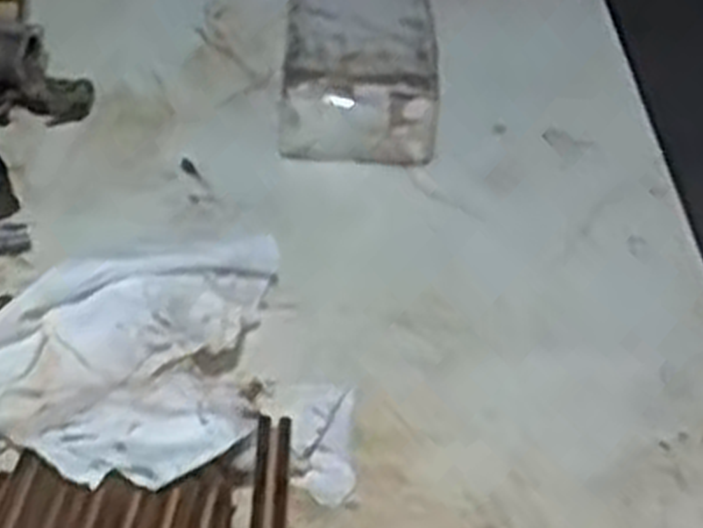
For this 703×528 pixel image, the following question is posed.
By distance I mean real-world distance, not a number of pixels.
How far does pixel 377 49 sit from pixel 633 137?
0.19 meters

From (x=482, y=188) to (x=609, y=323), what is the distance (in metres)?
0.18

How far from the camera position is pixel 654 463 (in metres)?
0.67

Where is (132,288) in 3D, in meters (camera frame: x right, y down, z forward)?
(-0.116, 0.013, 0.680)

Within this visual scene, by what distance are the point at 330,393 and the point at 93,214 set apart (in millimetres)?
237

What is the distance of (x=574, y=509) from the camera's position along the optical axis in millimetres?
634

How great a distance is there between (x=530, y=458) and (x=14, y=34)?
0.50 meters

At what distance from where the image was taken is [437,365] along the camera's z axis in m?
0.71

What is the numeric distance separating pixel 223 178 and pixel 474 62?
0.21m

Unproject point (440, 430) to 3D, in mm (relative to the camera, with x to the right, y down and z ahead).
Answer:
(46, 87, 677)

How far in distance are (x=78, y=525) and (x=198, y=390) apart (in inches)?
4.64

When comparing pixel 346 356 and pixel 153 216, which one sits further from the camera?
pixel 153 216

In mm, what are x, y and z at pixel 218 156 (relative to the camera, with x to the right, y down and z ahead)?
(-92, -74, 886)

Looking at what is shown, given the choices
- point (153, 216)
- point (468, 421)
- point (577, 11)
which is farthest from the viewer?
point (577, 11)

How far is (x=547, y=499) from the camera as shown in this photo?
2.095ft

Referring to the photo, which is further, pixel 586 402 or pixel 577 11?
pixel 577 11

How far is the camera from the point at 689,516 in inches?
25.27

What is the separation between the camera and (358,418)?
0.67 m

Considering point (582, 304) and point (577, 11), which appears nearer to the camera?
point (582, 304)

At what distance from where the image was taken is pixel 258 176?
890 millimetres

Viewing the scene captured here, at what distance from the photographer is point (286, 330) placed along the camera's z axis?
2.402ft

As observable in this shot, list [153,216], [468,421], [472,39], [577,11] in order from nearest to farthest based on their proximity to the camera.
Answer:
[468,421], [153,216], [472,39], [577,11]

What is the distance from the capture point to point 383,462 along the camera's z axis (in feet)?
2.14
